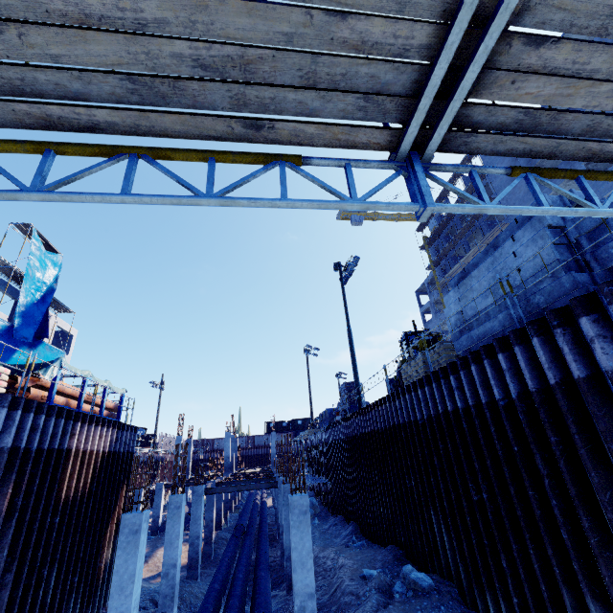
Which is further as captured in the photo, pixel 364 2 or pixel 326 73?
pixel 326 73

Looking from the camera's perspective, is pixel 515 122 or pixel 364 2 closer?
pixel 364 2

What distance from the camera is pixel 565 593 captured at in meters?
5.41

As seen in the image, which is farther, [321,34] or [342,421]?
[342,421]

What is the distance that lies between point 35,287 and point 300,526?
87.9ft

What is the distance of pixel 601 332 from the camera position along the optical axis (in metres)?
4.82

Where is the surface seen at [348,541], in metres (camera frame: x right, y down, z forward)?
(2.26, 12.73, 16.59)

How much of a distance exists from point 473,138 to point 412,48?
86 centimetres

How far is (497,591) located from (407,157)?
9.66m

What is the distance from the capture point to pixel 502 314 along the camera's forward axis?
759 centimetres

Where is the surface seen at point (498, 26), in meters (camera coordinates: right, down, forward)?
(1.02, -1.49, 1.63)

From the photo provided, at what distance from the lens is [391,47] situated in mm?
1723

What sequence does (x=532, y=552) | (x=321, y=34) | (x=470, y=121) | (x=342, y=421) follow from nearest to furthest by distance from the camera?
(x=321, y=34) → (x=470, y=121) → (x=532, y=552) → (x=342, y=421)

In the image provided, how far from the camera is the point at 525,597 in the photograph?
6422 millimetres

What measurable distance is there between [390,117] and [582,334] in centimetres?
543

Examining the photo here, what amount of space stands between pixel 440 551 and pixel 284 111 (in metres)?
12.1

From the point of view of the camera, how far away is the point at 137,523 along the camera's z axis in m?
9.06

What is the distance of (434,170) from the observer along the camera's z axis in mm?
2395

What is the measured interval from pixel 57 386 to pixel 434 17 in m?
14.2

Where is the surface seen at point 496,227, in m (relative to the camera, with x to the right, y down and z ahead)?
(22.56, -9.38, 36.38)

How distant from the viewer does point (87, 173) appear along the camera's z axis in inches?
77.4

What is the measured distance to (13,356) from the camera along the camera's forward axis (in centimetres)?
2209

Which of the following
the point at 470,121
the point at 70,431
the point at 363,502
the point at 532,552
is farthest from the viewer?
the point at 363,502
